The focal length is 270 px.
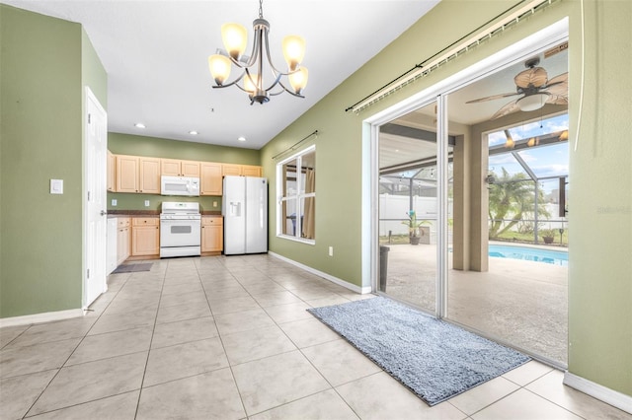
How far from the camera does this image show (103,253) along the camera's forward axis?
10.5 ft

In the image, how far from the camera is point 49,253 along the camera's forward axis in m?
2.40

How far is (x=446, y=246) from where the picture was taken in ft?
7.77

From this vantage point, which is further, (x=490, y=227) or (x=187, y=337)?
(x=490, y=227)

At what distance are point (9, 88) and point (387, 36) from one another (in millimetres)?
3371

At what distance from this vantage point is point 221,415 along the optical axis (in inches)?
49.3

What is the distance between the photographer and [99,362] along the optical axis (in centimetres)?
170

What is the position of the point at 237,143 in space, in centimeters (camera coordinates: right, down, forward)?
(-191, -162, 660)

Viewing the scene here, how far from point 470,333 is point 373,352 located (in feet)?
2.79

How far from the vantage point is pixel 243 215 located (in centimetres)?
629

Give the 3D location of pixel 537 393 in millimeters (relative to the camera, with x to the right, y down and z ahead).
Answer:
(1148, 953, 1406)

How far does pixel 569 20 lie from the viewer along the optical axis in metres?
1.51

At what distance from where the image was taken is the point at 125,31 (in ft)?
8.54

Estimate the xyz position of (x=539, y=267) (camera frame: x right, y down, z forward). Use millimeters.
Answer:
(2531, 654, 3074)

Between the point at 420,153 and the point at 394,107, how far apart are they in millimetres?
541

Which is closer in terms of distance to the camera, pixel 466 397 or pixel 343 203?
pixel 466 397

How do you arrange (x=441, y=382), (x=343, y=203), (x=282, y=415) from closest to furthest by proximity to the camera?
(x=282, y=415) → (x=441, y=382) → (x=343, y=203)

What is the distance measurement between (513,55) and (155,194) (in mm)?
6662

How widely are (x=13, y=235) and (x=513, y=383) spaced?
3796mm

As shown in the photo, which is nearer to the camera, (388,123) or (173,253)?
(388,123)

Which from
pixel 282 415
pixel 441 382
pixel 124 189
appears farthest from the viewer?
pixel 124 189

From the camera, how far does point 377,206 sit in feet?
10.7

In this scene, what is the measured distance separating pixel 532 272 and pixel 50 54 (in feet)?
17.7
